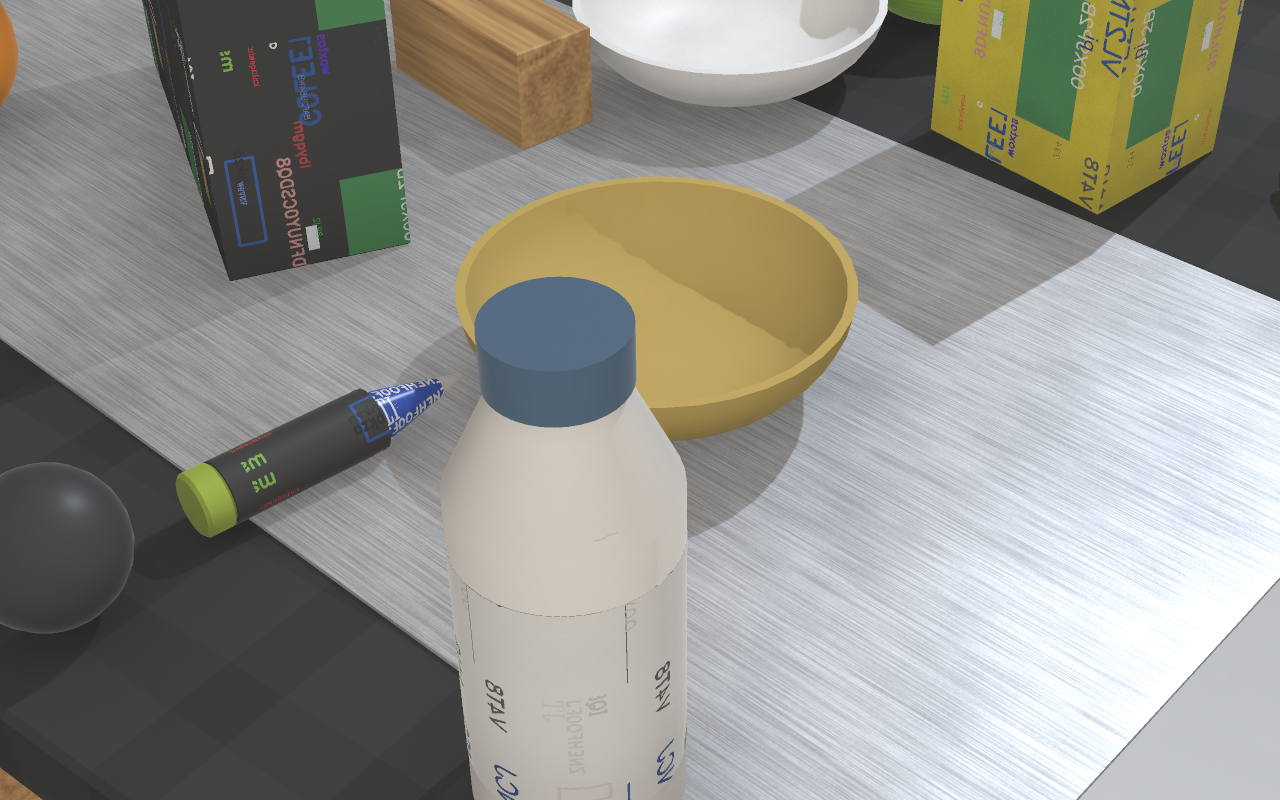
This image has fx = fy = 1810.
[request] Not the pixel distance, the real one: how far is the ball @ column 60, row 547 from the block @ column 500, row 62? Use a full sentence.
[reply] The distance from the ball @ column 60, row 547 to the block @ column 500, row 62 is 26.0 cm.
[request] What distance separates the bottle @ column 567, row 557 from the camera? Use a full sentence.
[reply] Judging by eye, the bottle @ column 567, row 557 is 34.2 cm from the camera.
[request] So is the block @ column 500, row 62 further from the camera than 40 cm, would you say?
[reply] yep
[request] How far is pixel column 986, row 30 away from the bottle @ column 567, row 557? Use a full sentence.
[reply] The Euclidean distance from pixel column 986, row 30 to the bottle @ column 567, row 557 measures 33.2 cm.
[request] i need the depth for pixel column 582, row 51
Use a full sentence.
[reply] The z-distance from the camera to pixel column 582, row 51 is 63.3 cm.
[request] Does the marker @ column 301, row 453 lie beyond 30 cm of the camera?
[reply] yep
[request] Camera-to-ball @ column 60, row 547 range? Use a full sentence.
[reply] From the viewpoint of this photo, the ball @ column 60, row 547 is 43.3 cm away.
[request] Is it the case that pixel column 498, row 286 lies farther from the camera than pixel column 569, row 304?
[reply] yep
